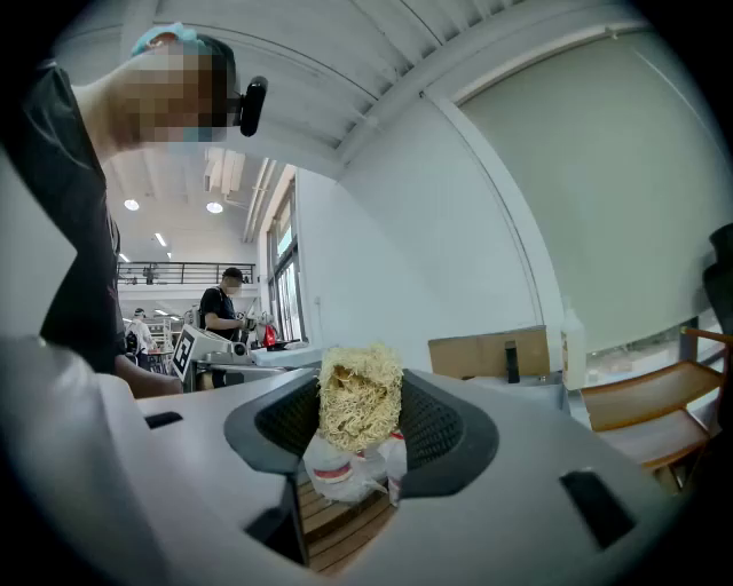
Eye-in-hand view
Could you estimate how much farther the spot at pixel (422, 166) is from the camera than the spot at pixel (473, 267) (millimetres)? About 201 mm.
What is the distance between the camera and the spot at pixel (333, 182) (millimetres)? About 1864 mm.
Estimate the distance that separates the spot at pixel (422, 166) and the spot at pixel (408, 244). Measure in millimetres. About 558 mm.
